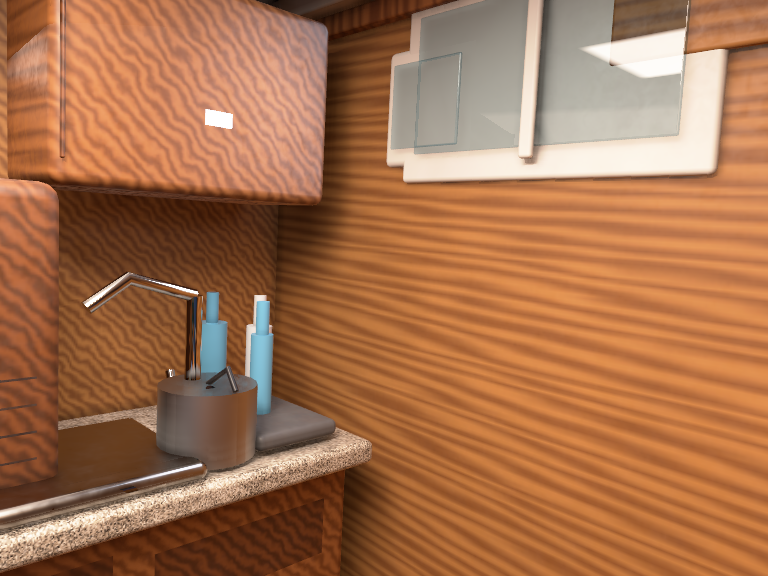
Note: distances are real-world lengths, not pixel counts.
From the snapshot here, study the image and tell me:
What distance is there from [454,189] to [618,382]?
27.42 inches

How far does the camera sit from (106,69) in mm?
1481

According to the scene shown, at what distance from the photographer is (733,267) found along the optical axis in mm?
1272

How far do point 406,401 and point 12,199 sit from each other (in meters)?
1.197

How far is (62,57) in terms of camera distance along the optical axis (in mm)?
1405

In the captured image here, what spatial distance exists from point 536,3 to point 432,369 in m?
1.026

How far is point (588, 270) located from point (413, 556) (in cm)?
106.6

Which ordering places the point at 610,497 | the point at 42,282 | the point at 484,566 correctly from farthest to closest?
the point at 484,566, the point at 610,497, the point at 42,282

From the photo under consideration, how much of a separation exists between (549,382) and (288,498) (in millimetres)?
803

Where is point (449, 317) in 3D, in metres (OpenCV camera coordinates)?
(0.191, 0.086, 1.818)

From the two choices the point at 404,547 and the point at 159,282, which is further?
the point at 404,547

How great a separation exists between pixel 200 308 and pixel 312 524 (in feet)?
2.372

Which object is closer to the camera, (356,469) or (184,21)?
(184,21)

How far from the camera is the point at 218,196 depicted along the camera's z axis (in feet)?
5.697

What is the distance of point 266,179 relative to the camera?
1.817 meters

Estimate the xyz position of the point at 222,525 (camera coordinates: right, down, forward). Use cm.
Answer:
(-42.3, 62.1, 163.2)

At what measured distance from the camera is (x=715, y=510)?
1.310 metres

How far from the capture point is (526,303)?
162.8 cm

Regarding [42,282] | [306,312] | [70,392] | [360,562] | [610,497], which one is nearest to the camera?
[42,282]

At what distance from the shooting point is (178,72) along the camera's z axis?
160.3 centimetres

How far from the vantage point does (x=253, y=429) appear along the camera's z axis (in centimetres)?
166.8

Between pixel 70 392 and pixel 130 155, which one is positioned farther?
pixel 70 392

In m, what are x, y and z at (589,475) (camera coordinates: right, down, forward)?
(0.498, 0.455, 1.513)
